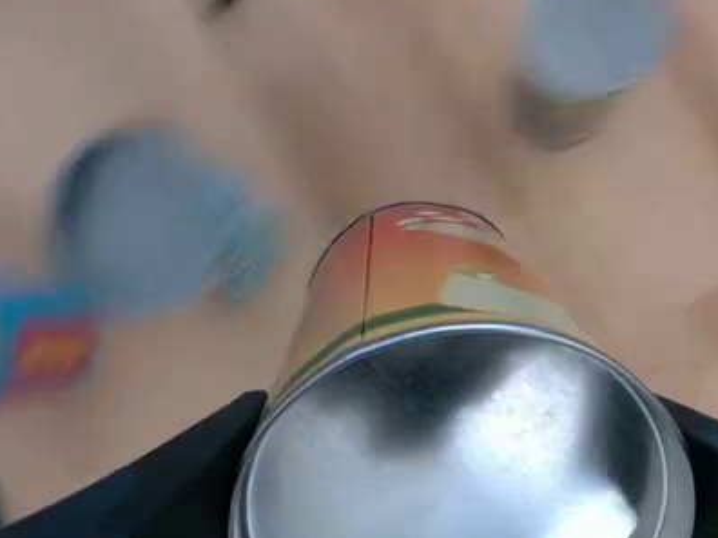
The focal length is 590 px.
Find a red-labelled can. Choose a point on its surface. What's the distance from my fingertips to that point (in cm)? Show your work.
Where the fingertips would meet: pixel (455, 412), depth ≈ 10.9 cm
Red-labelled can: pixel (450, 457), depth ≈ 8.0 cm
Ahead = object depth − fingertip depth = 8.0 − 10.9 = -2.9 cm
Right of the fingertips ≈ -0.3 cm
Down from the fingertips ≈ 0.1 cm
Total distance = √(ahead² + right² + down²) = √((-2.9)² + (-0.3)² + 0.1²) = 2.9 cm
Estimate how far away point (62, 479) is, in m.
0.27
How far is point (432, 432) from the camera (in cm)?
8.0
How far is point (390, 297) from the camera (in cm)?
8.7
